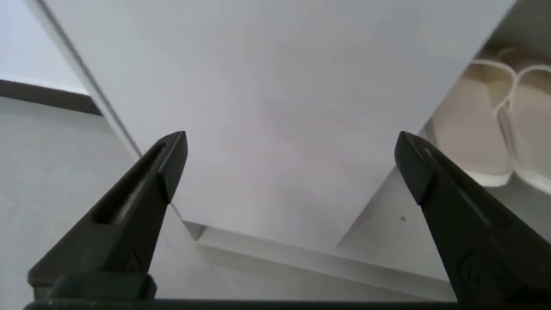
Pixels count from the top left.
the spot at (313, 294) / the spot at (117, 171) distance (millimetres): 506
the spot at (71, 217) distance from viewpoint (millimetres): 600
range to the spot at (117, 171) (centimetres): 65.1
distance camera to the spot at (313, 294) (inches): 19.8
